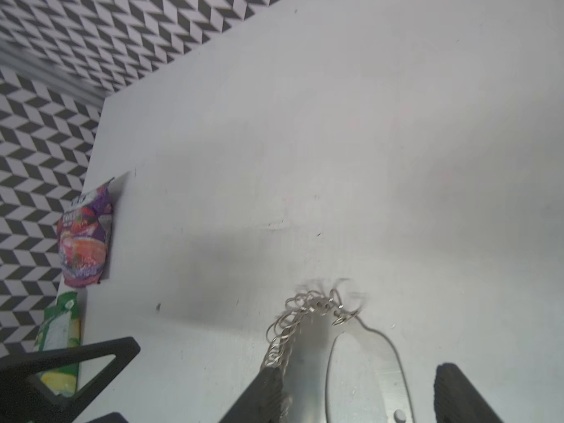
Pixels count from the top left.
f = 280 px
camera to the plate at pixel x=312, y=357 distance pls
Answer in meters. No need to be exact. 0.23
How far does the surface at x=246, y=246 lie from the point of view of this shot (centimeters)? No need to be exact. 31
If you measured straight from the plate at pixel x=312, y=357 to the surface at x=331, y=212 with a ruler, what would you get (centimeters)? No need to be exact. 12
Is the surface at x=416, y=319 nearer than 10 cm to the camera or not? no
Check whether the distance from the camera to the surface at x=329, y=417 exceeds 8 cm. yes
